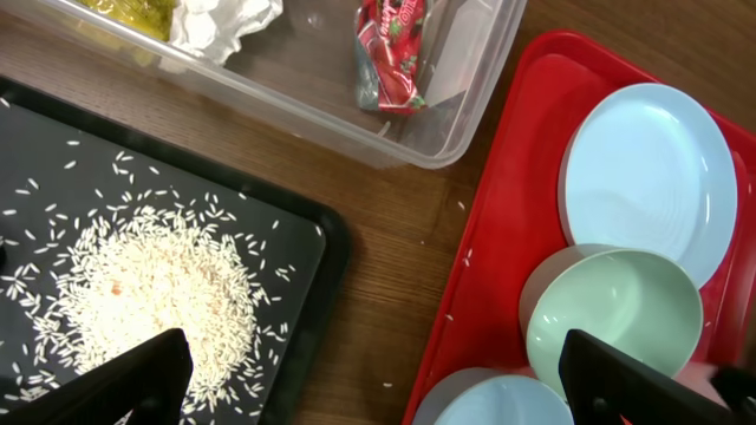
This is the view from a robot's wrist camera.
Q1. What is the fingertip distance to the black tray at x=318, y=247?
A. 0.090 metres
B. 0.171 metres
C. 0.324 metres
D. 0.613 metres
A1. B

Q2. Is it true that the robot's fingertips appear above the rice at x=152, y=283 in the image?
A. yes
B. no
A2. B

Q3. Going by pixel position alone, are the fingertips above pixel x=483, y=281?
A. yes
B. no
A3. B

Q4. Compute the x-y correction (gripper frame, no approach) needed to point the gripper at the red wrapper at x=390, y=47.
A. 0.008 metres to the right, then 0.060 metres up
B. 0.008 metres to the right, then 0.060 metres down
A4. A

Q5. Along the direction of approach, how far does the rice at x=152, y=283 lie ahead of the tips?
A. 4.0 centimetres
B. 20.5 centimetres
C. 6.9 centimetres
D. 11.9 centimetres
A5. D

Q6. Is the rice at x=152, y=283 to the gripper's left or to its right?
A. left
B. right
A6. A

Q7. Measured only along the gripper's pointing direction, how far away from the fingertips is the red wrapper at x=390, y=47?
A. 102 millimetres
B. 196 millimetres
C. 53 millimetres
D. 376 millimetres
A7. B

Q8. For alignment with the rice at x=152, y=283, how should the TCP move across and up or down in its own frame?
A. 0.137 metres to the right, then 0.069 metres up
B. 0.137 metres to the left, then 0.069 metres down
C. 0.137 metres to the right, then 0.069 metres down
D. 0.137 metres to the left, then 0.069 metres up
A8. B

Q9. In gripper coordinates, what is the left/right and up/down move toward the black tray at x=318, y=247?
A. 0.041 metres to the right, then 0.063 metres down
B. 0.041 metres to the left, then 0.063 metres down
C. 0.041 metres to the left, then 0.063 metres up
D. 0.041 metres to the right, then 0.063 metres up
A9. B

